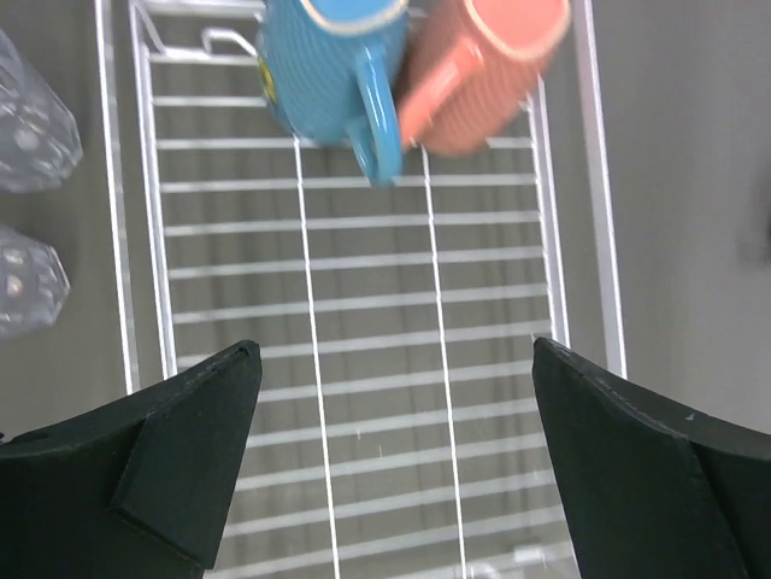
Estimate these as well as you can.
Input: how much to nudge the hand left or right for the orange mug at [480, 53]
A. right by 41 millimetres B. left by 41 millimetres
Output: A
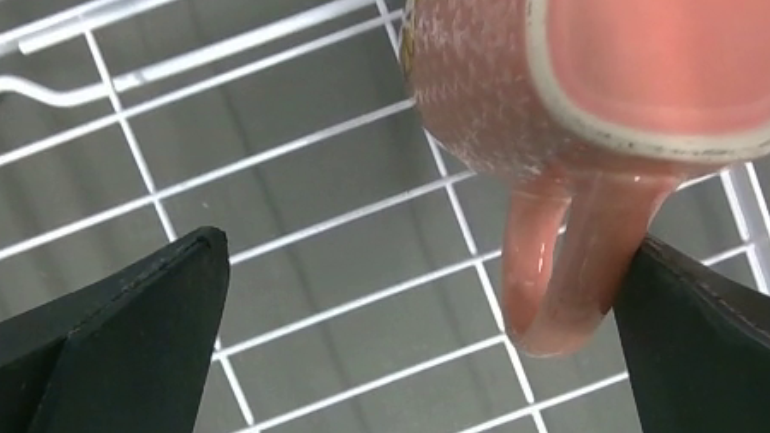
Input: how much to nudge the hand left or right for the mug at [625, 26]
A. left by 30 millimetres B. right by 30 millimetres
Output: B
